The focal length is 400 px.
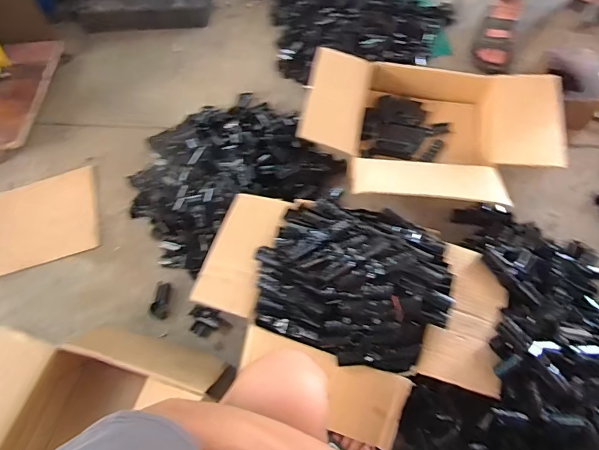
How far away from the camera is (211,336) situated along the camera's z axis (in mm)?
878

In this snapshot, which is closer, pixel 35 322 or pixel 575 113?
pixel 35 322

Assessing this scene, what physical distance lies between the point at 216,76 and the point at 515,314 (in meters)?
1.027

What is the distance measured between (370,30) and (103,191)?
0.878 m

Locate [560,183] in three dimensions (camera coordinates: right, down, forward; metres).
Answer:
(0.670, -0.106, 1.065)

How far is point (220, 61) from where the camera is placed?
1259 mm

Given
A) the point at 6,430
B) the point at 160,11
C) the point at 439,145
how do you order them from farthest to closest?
the point at 160,11
the point at 439,145
the point at 6,430

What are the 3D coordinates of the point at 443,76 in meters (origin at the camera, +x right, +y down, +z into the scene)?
(0.372, -0.384, 1.062)

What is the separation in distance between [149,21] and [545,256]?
1377mm

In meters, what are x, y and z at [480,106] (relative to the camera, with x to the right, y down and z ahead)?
(0.454, -0.299, 1.037)

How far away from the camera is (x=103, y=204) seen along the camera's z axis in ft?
3.430

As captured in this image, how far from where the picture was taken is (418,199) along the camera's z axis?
3.255ft

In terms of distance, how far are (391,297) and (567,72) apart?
2.880ft

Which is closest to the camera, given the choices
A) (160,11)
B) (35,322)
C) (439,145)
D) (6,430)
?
(6,430)

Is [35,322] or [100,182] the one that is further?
[100,182]

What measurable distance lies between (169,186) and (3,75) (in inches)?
28.28

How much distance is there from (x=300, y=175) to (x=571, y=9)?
40.82 inches

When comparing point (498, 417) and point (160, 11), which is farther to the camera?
point (160, 11)

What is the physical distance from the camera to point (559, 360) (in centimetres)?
68.1

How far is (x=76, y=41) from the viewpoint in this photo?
1264 millimetres

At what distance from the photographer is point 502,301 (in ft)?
2.533

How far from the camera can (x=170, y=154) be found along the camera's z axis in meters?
1.053

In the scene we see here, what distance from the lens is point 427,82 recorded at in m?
1.066
